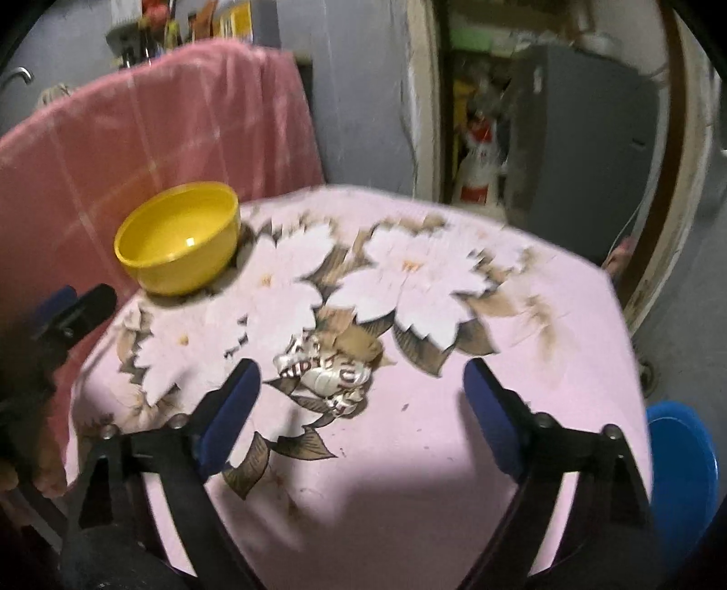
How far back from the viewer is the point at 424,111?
472mm

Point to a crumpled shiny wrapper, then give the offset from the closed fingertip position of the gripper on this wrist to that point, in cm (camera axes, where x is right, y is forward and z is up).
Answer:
[325, 379], offset (-1.8, 1.1, -1.1)

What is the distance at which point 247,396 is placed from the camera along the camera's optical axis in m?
0.097

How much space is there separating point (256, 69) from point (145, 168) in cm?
23.0

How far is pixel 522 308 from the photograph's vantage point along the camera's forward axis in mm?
154

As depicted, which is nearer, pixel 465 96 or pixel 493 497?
pixel 493 497

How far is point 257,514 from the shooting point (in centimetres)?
9.7

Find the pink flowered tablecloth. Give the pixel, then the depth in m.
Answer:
(455,454), 0.112 m

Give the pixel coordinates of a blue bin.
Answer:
(682,472)

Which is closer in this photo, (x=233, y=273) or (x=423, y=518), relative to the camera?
(x=423, y=518)

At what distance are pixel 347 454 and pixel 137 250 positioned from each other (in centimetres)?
28.9

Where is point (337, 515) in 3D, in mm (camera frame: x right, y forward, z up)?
(-9, 98, -106)

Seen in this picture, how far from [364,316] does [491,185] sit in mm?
1439

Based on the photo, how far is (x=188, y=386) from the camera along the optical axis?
159 mm

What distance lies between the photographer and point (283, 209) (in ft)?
0.976

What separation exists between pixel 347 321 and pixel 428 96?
505 mm

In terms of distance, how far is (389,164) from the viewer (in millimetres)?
570

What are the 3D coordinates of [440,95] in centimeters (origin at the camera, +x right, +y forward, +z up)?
(17.8, 47.6, 41.5)

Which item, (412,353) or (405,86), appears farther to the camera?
(405,86)

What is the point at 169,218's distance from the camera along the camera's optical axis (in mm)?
271
